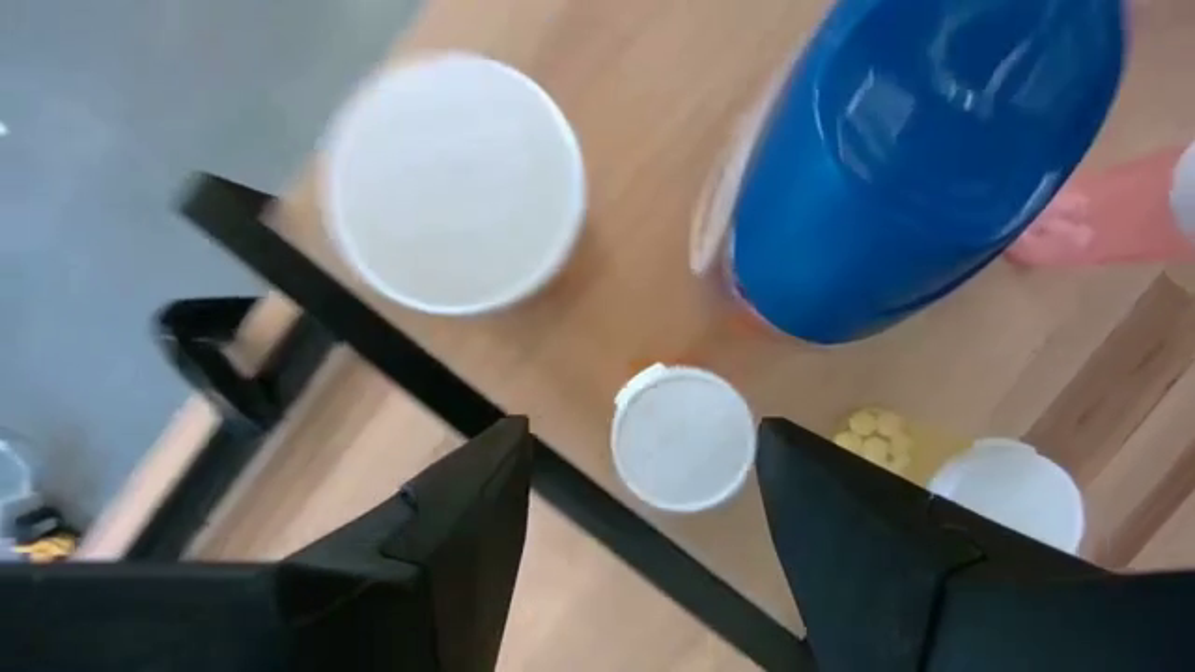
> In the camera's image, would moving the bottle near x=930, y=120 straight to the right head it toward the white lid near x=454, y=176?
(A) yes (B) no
B
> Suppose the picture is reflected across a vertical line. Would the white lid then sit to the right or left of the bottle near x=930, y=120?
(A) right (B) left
A
